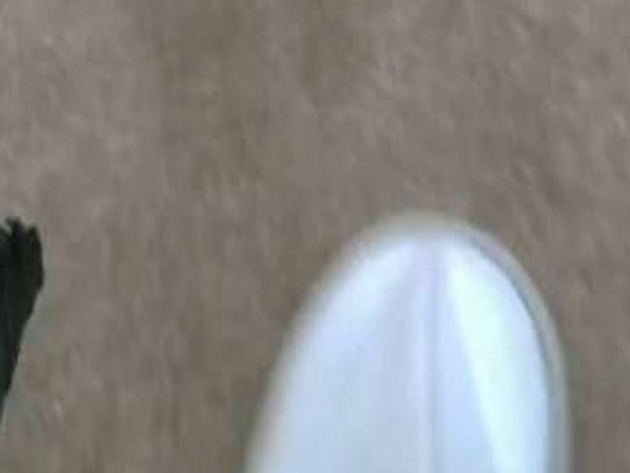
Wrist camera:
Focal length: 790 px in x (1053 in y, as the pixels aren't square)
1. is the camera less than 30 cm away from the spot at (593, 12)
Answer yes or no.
no
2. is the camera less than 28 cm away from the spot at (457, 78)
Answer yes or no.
no
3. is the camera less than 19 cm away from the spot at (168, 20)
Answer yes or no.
no
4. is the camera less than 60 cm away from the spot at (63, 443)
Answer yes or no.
yes
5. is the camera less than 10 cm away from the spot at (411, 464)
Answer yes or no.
no
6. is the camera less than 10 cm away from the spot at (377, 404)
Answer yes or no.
no
